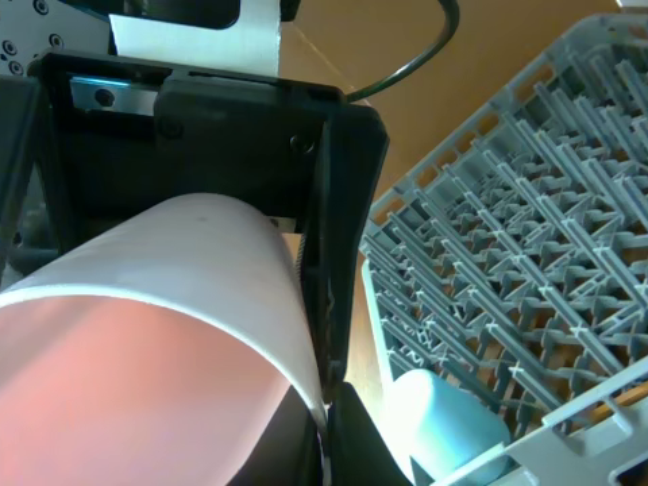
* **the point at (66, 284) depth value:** 6.7cm
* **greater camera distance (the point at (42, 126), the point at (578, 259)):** the point at (578, 259)
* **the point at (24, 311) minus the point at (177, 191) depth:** -5.1cm
